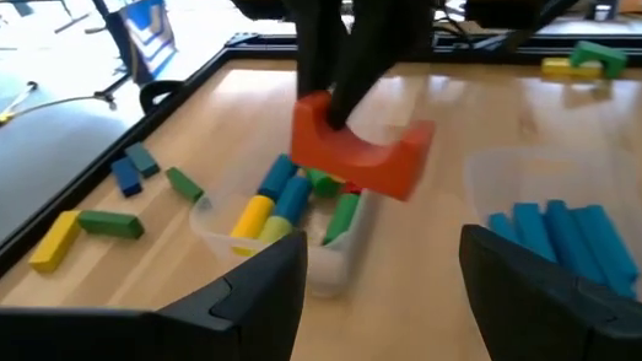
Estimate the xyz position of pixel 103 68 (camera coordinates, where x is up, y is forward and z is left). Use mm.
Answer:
(904, 3227, 1746)

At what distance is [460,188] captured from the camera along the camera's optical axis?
1.438 ft

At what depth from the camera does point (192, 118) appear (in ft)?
2.11

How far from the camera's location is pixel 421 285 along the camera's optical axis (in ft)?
1.17

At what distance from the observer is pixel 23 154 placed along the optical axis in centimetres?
240.7

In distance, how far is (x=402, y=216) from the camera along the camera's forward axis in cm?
42.2

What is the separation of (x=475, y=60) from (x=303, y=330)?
0.52 m

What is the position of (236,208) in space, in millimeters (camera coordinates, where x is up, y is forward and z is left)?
(-30, 437, 92)

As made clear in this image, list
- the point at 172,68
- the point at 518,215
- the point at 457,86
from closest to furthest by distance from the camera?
the point at 518,215, the point at 457,86, the point at 172,68

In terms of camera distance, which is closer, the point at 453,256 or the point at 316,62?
the point at 316,62

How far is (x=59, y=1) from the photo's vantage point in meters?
3.51

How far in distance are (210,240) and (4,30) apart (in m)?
4.87

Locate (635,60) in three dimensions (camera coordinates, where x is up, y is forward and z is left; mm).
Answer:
(177, 563, -465)

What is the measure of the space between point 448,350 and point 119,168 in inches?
18.16

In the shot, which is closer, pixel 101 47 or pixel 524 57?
pixel 524 57

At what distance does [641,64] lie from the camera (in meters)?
0.56

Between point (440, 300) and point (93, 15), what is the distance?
13.743ft

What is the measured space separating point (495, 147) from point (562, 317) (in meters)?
0.46

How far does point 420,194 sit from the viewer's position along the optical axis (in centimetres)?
44.2

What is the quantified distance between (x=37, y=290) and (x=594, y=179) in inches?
23.78

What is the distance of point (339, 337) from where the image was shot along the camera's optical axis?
1.094ft

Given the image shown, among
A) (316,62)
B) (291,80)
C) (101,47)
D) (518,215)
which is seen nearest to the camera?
(316,62)

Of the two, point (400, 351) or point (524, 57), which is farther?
point (524, 57)
